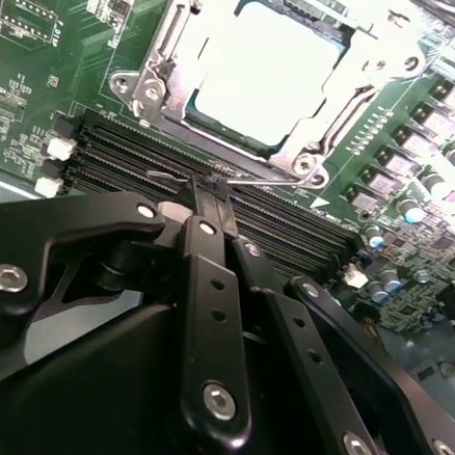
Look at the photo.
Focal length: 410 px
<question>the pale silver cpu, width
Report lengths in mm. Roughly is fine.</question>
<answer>43 millimeters</answer>
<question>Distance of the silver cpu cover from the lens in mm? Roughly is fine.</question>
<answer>148 millimeters</answer>
